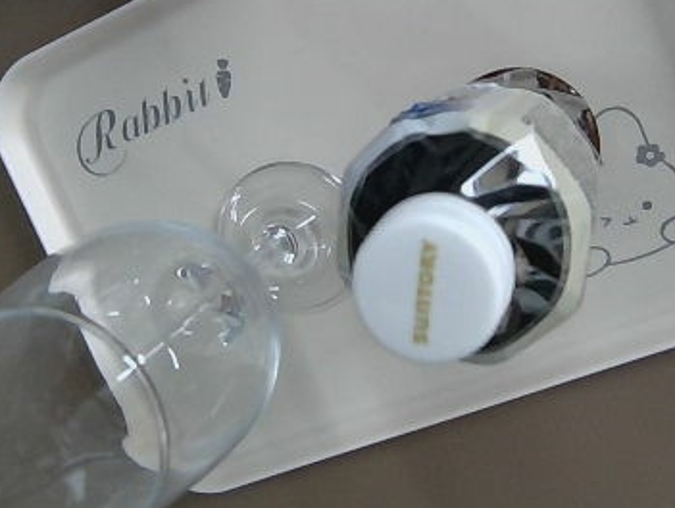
- Distance to the point at x=156, y=95 exceeds distance to the point at x=218, y=303 by how much? Roughly is fine. Use a full sentence.
- From the viewpoint, the point at x=156, y=95 is farther than the point at x=218, y=303 by approximately 150mm.
- How far into the scene is the point at x=441, y=89, counting from the camera? Roughly is fine. Use a full sentence.
- Along the camera's viewing axis, the point at x=441, y=89 is 368mm out.
- The point at x=614, y=24 or the point at x=214, y=203: which one is farther away from the camera? Use a full sentence.
- Between the point at x=614, y=24 and the point at x=214, y=203, the object deeper in the scene is the point at x=214, y=203.
- Tell me how far into the scene the point at x=70, y=187 sits, measured from the camera. Roughly is fine. Use a full sentence.
- Looking through the camera, the point at x=70, y=187 is about 424mm away.
- If I'm looking through this camera, how far away is the point at x=643, y=330? Roughly is fine. Use a full sentence.
- The camera sees the point at x=643, y=330 at a depth of 371mm.
